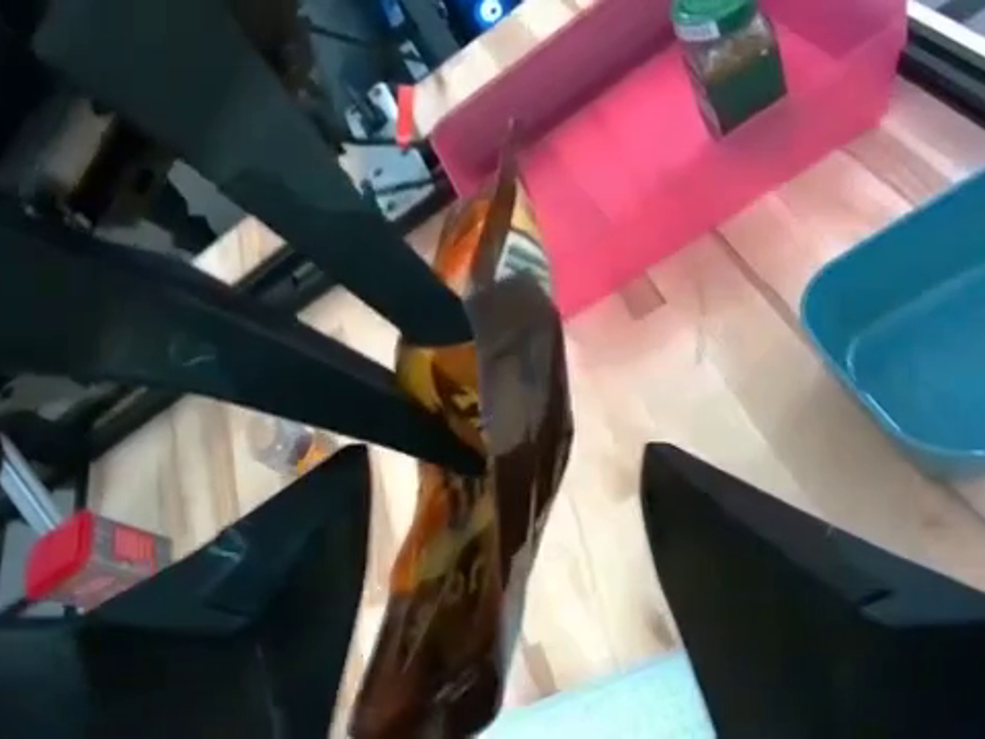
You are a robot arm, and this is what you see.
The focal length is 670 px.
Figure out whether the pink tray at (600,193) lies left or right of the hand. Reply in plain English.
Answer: For alignment with the pink tray at (600,193), the direction of travel is right.
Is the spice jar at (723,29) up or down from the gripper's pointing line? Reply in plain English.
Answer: In the gripper's frame, pointing straight at the spice jar at (723,29) requires the gripper to move up.
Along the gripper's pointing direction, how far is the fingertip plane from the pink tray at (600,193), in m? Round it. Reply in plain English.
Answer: Counting only the direction the gripper points, the pink tray at (600,193) is ahead of the jaw tips by 0.39 m.
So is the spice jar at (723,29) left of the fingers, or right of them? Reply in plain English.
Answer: To grasp the spice jar at (723,29), the jaws have to slide right.
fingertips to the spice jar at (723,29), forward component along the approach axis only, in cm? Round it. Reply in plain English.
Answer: Only counting the approach direction, the spice jar at (723,29) is forward of the fingertip plane by 29 cm.
